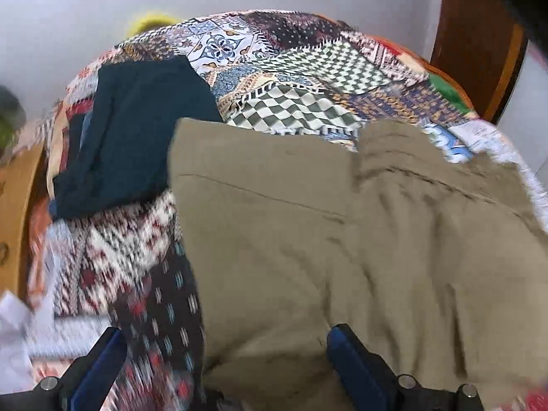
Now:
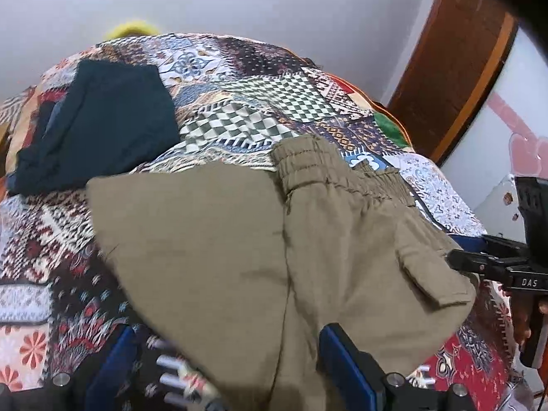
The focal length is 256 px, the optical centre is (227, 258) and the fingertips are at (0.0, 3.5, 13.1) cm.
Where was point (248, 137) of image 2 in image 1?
[304, 125]
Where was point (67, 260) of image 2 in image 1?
[125, 294]
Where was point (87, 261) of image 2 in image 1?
[144, 301]
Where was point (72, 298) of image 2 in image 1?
[135, 341]
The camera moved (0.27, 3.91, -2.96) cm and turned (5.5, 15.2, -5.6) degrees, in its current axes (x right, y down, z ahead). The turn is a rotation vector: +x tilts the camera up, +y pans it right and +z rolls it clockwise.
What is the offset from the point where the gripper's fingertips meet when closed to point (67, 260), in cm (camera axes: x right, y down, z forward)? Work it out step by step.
In image 1: (125, 294)
Lens distortion: large, but it has little effect on this depth
Without the rotation = (125, 294) rotated by (-5.5, -15.2, 5.6) degrees = (26, 312)
Disparity in y = 312 - 260 = 52 px
Pixels from centre = 312 - 258 = 54 px
Depth = (focal length * move down - pixels from centre * move ahead) / disparity = (256 * 3.91 - 54 * (-2.96)) / 52 = (1000.96 - (-159.84)) / 52 = 1160.8 / 52 = 22.3 cm
Right of the camera ≈ -16.1 cm
Down from the camera ≈ 0.2 cm
From the fingertips = (right, down, depth) - fingertips = (-16.1, 0.2, 22.3) - (0.0, 3.5, 13.1) = (-16.1, -3.3, 9.2) cm
Would closing now pinch that exact spot? no
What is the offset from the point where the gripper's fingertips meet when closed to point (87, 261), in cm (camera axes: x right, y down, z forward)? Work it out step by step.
In image 1: (144, 301)
Lens distortion: large, but it has little effect on this depth
Without the rotation = (144, 301) rotated by (-5.5, -15.2, 5.6) degrees = (51, 321)
Disparity in y = 321 - 261 = 60 px
Pixels from centre = 321 - 258 = 63 px
Depth = (focal length * move down - pixels from centre * move ahead) / disparity = (256 * 3.91 - 63 * (-2.96)) / 60 = (1000.96 - (-186.48)) / 60 = 1187.44 / 60 = 19.8 cm
Right of the camera ≈ -12.1 cm
Down from the camera ≈ 0.2 cm
From the fingertips = (right, down, depth) - fingertips = (-12.1, 0.2, 19.8) - (0.0, 3.5, 13.1) = (-12.1, -3.3, 6.7) cm
Would closing now pinch that exact spot? no
